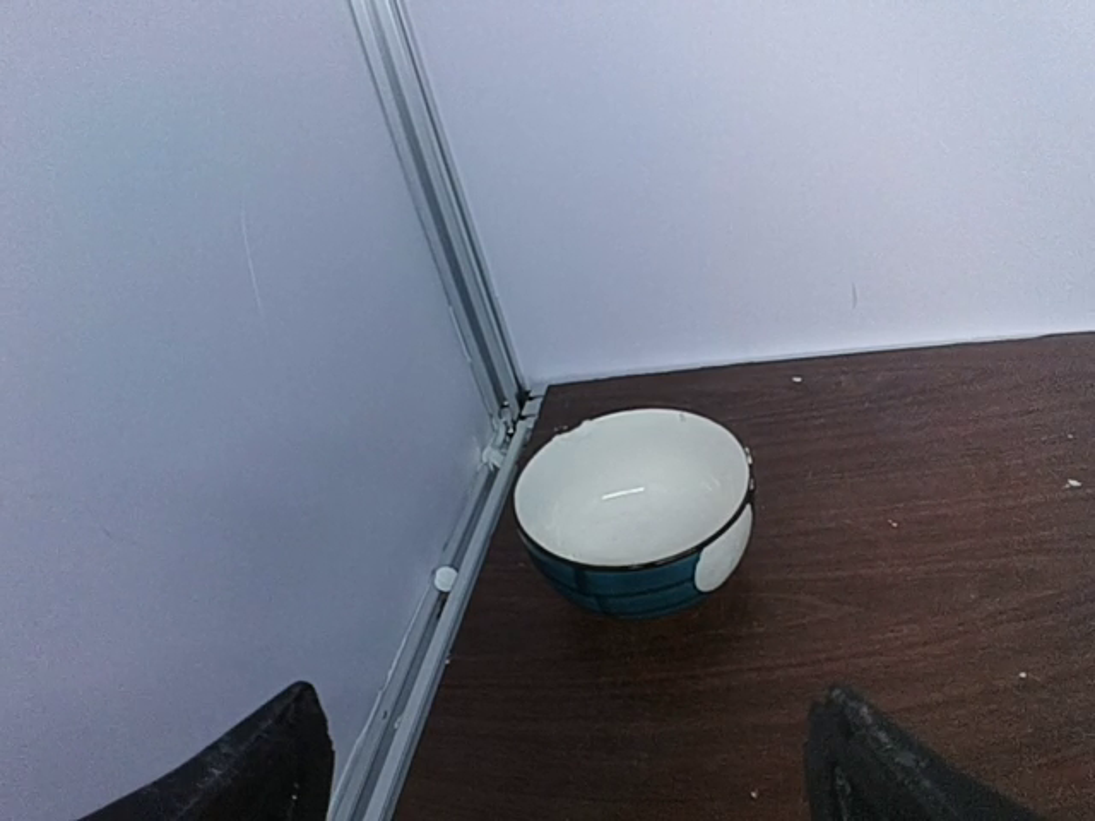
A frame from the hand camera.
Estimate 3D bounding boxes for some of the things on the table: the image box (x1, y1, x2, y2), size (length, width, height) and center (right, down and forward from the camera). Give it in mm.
1. white and teal bowl: [515, 409, 755, 617]; [110, 110, 63]; [46, 58, 278] mm

